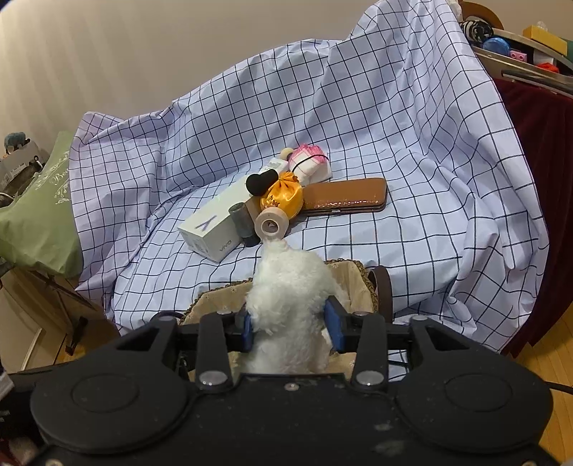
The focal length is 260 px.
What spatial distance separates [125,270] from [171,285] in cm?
18.1

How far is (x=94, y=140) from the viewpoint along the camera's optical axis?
0.585m

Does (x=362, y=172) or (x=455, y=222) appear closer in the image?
(x=455, y=222)

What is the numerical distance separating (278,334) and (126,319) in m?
0.429

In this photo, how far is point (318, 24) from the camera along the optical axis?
51.0cm

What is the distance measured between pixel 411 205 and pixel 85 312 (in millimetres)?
1729

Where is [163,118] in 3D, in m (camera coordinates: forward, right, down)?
(0.647, -0.371, -0.333)

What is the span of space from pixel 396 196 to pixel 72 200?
2.207 ft

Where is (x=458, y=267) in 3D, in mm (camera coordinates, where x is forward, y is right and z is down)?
(292, 211, 40)

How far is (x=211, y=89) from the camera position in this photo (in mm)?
576

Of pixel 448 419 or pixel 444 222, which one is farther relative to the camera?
pixel 444 222

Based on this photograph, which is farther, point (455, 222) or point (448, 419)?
point (455, 222)

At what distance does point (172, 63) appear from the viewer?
1.846 feet

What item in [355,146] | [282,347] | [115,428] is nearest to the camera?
[115,428]

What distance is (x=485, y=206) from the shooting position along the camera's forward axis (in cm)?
28.4

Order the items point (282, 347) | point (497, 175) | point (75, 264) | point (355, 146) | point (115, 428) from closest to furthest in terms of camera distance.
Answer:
point (115, 428) < point (282, 347) < point (497, 175) < point (75, 264) < point (355, 146)

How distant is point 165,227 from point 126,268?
13.2 cm

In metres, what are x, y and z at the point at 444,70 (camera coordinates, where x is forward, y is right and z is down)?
(0.345, 0.264, -0.287)

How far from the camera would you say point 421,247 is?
32.6cm

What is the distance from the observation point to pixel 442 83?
36.0 centimetres

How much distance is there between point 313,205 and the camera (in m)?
0.437

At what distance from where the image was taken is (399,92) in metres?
0.495

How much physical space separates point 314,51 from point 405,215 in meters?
0.447
